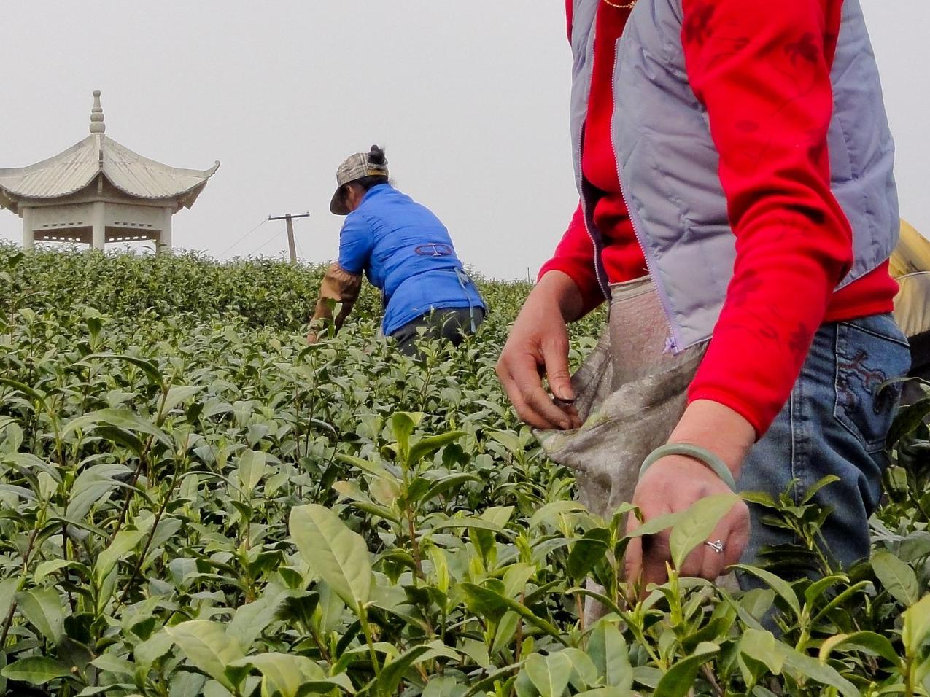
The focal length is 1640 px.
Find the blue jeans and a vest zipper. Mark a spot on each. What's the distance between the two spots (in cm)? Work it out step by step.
Blue jeans: at (831, 435), depth ~ 228.1 cm
Vest zipper: at (632, 223), depth ~ 235.9 cm
Gap in the image plane ~ 40.4 cm
Depth gap = 235.9 - 228.1 = 7.8 cm
Straight-line distance = sqrt(gap in the image plane**2 + depth gap**2) = sqrt(40.4**2 + 7.8**2) = 41.1 cm
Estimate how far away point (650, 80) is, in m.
2.310
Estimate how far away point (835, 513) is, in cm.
227.5
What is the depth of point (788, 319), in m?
2.099
